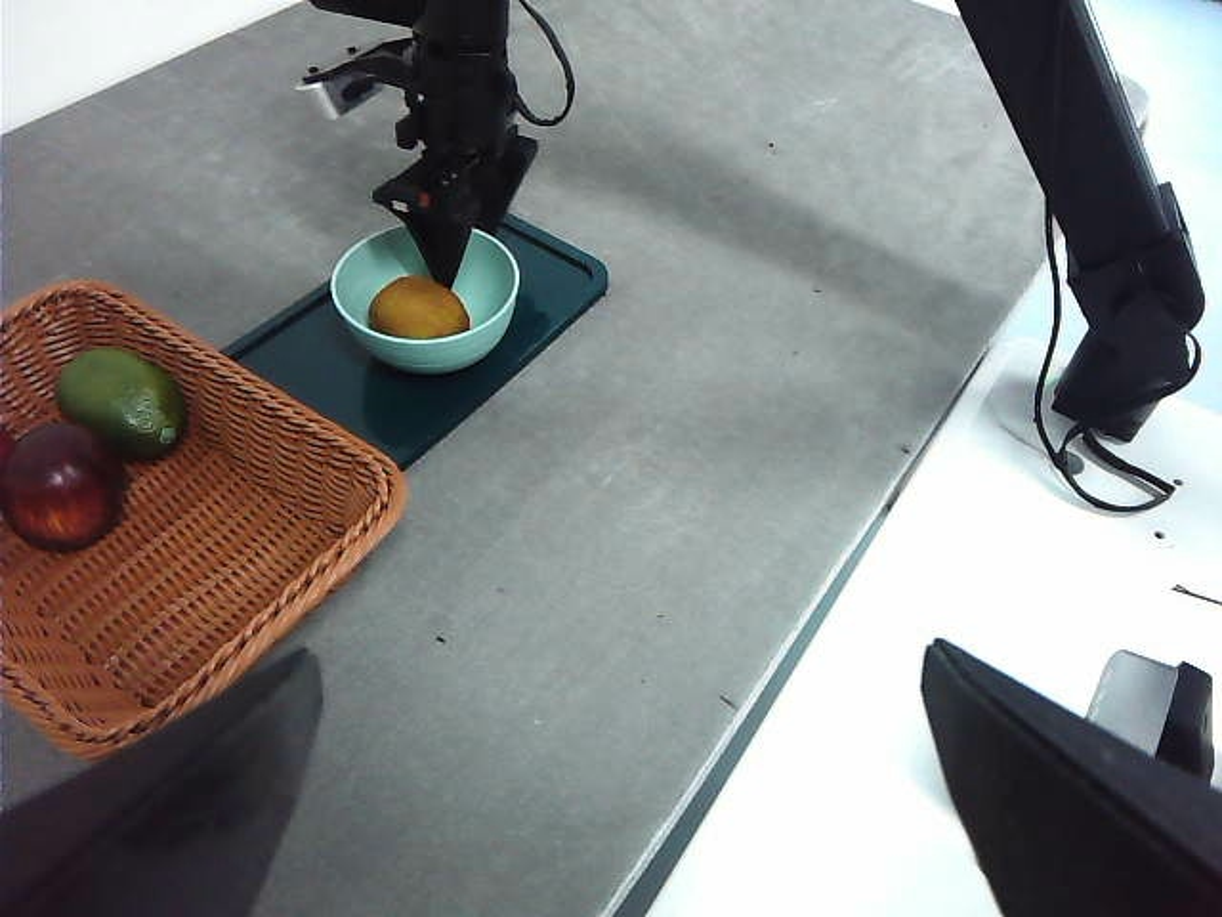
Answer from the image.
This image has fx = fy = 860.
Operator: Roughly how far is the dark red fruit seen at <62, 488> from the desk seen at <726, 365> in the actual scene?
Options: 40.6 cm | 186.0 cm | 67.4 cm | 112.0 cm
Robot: 40.6 cm
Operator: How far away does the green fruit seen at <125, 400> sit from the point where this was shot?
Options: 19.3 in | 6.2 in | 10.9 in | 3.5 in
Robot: 19.3 in
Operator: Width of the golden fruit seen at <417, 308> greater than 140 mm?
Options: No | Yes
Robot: No
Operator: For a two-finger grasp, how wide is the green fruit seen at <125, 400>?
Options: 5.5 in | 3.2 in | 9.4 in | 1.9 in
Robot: 1.9 in
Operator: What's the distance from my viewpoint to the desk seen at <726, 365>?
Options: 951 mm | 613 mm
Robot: 613 mm
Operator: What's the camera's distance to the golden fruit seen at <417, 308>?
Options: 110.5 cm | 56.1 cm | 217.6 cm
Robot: 56.1 cm
